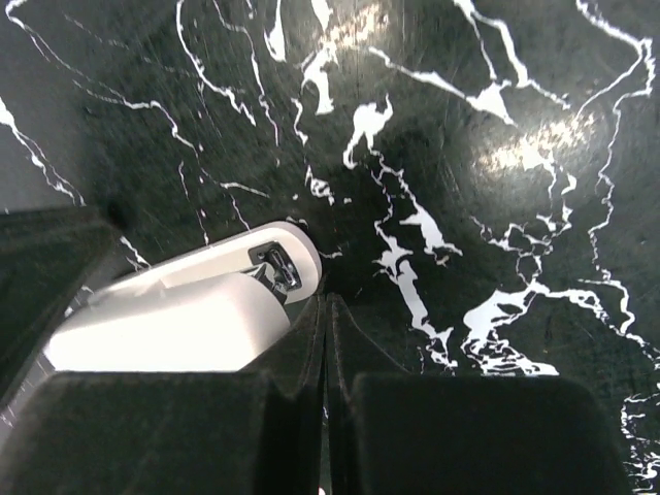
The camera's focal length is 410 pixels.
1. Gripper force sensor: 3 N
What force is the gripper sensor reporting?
3 N
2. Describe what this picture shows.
A white stapler lies on a black surface with white marbling, with dark gripper parts in the foreground.
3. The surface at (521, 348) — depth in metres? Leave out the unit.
0.146
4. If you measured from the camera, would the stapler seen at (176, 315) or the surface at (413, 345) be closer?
stapler seen at (176, 315)
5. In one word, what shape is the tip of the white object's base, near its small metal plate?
Rounded
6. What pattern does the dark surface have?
White marble-like veins
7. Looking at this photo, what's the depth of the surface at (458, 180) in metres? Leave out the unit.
0.122
